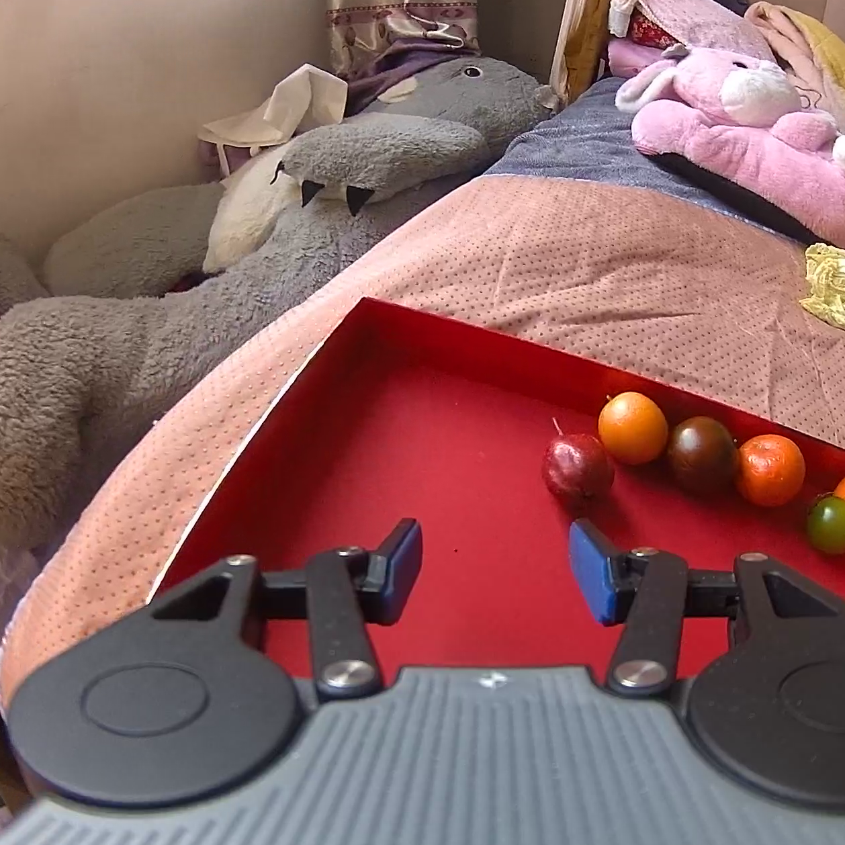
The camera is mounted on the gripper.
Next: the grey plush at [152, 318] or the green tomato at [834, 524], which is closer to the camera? green tomato
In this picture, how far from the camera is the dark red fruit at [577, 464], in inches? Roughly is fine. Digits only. 8
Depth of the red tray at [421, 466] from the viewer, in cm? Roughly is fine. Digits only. 23
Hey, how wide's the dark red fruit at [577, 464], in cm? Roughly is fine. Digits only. 3
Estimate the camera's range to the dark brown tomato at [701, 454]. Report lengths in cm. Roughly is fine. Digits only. 23
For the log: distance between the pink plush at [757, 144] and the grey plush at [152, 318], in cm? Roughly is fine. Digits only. 80
